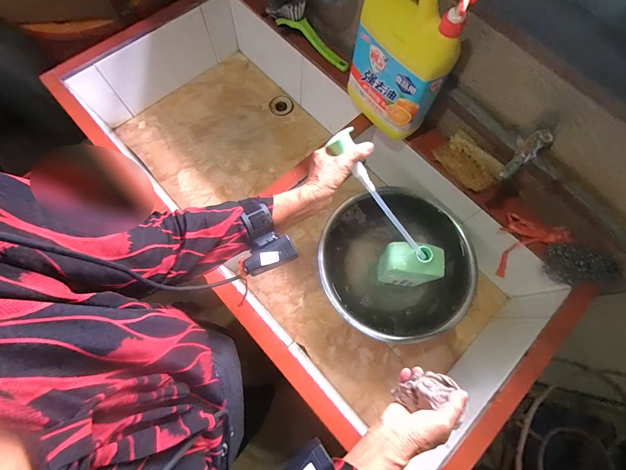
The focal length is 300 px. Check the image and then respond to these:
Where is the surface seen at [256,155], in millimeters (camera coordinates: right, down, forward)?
(-156, -221, 844)

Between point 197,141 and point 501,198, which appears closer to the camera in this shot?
point 501,198

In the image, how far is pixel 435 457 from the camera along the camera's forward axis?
1.608 feet

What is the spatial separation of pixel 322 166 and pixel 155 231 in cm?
23.3

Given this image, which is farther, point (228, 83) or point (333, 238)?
point (228, 83)

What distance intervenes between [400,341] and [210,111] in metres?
0.808

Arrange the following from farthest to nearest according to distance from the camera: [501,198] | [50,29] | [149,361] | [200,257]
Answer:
[50,29] → [501,198] → [200,257] → [149,361]

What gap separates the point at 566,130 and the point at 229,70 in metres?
0.876

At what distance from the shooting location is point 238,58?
96.0cm

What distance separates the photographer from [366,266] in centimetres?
70.0

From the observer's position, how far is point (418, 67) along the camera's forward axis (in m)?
0.483

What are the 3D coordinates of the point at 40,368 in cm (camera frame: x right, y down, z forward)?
(-16.5, 8.0, 18.3)

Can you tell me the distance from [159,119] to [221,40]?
30.4 centimetres

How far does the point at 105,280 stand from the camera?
0.863 ft

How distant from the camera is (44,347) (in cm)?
18.3

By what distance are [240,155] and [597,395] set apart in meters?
1.260

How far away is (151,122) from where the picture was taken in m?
0.882

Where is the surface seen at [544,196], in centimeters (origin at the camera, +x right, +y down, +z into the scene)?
(45.7, -7.6, 59.8)

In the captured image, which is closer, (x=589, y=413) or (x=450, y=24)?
(x=450, y=24)

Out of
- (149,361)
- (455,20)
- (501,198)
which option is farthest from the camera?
(501,198)

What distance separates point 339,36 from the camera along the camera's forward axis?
2.342 feet

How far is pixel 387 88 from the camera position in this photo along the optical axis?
55.8cm

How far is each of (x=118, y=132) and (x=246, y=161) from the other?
0.398 meters
